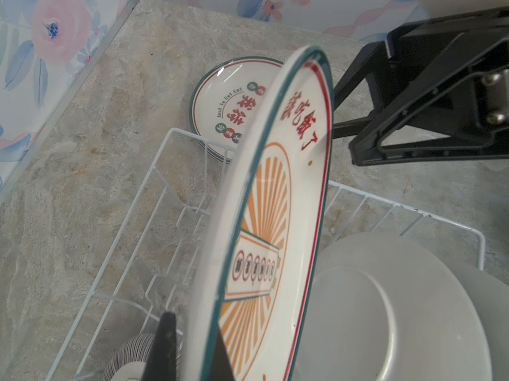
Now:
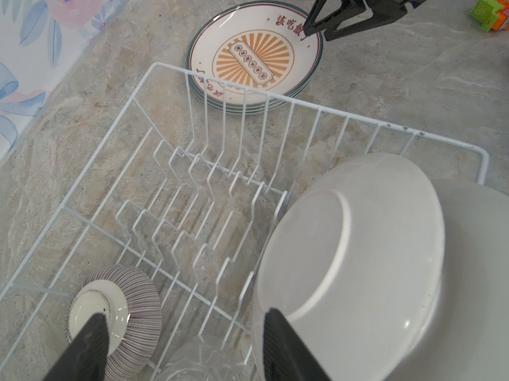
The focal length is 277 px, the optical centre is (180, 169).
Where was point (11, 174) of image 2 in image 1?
[1, 232]
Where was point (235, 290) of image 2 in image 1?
hidden
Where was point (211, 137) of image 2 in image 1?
[219, 189]
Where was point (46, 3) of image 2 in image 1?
[32, 43]
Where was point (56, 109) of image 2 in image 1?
[47, 155]
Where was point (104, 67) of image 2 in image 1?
[96, 108]
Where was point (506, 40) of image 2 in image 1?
hidden
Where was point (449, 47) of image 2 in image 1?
hidden
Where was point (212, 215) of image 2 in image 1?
hidden
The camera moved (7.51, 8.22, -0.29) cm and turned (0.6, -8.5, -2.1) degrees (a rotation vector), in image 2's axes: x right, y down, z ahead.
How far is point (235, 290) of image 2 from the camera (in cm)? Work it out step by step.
Match in image 1: hidden, so can't triangulate
Depth by eye ≈ 32.6 cm
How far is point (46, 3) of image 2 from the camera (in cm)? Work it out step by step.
Match in image 1: (32, 43)
Lens distortion: small, but non-square pixels can throw off triangulation
Depth by eye ≈ 51.7 cm
